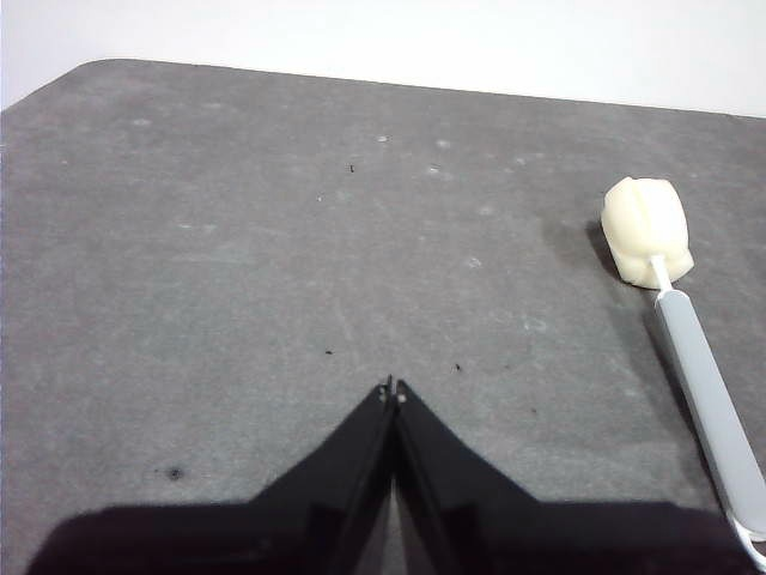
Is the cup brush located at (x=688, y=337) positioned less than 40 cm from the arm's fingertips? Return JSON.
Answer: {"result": true}
